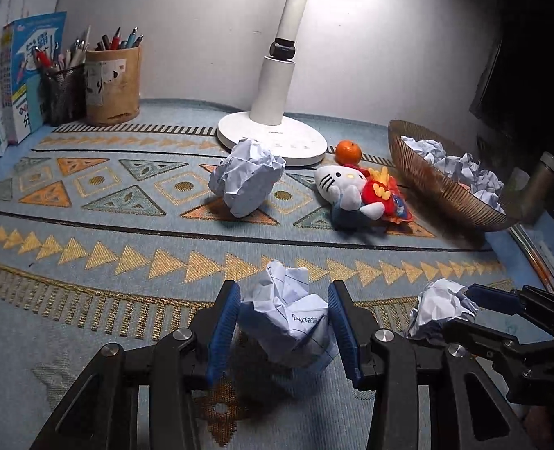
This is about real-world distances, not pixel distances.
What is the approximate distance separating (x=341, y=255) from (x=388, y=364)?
0.502 ft

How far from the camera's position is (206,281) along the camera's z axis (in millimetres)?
165

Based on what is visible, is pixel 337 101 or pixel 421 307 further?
pixel 337 101

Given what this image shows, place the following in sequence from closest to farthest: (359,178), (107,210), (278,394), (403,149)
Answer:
(278,394)
(107,210)
(359,178)
(403,149)

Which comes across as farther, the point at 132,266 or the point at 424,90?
the point at 424,90

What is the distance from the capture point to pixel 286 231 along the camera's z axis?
0.220 m

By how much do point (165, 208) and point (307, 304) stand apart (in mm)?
160

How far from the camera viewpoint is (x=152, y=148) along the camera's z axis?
27.7cm

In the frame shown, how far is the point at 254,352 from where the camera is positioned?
0.445ft

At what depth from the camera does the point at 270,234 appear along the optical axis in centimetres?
21.2

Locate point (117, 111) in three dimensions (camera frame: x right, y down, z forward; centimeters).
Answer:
(-24.2, -17.0, 29.7)

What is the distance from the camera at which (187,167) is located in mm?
260

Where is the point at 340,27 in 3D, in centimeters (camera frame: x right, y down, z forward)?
(10.5, -33.2, 31.7)

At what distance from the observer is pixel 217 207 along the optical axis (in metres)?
0.222

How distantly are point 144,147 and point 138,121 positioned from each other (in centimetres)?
9.6

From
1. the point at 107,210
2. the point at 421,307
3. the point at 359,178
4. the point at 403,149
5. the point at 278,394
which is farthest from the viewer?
the point at 403,149

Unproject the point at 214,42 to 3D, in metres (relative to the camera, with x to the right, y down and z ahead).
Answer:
(-0.103, -0.296, 0.322)

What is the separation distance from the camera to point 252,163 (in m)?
0.200

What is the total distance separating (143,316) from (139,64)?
1.195 ft

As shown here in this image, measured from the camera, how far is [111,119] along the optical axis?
0.975ft

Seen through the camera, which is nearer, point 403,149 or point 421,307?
point 421,307

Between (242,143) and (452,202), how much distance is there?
0.808 feet

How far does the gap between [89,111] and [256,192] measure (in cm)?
32.1
